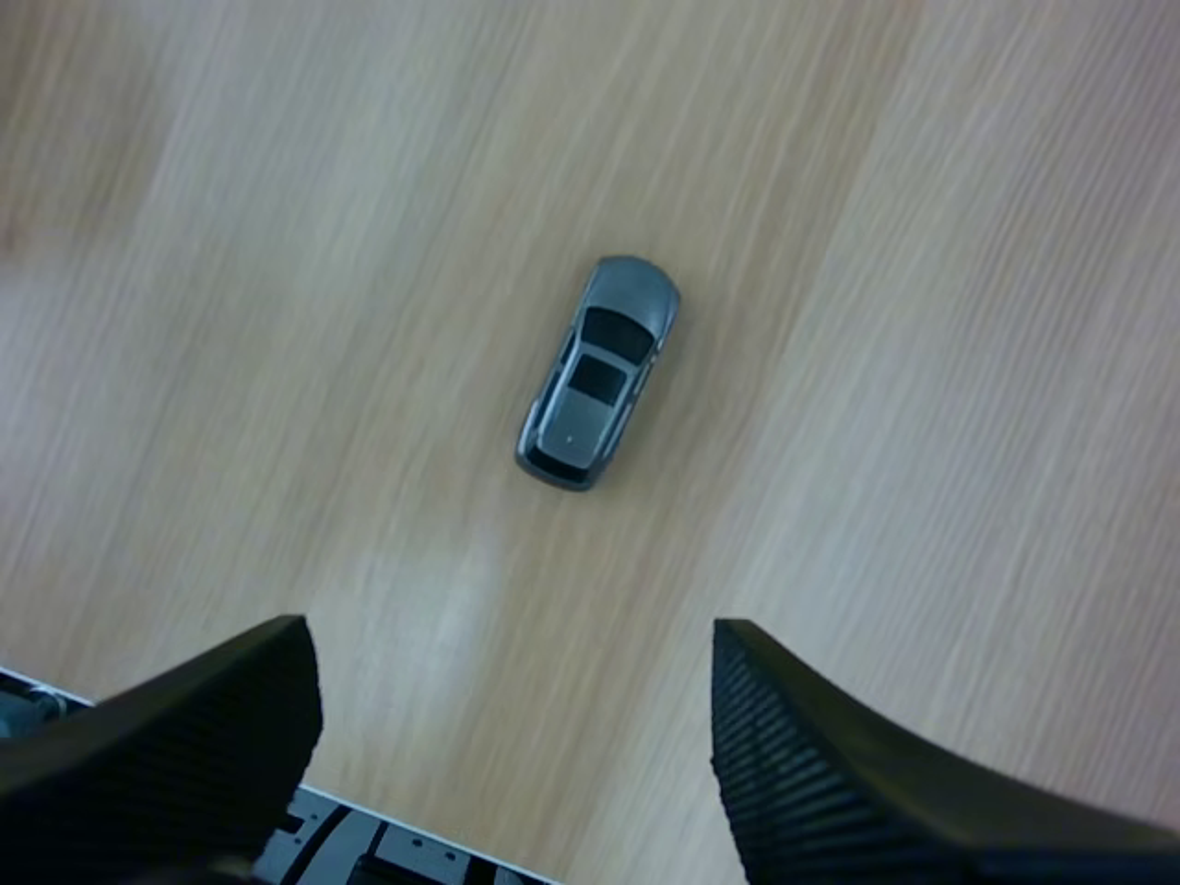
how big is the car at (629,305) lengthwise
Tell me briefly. At its longest, the car at (629,305) measures roughly 6.9cm.
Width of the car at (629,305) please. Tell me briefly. Width-wise, the car at (629,305) comes in at 2.5cm.
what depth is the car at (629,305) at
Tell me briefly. The camera sees the car at (629,305) at a depth of 20.2cm.
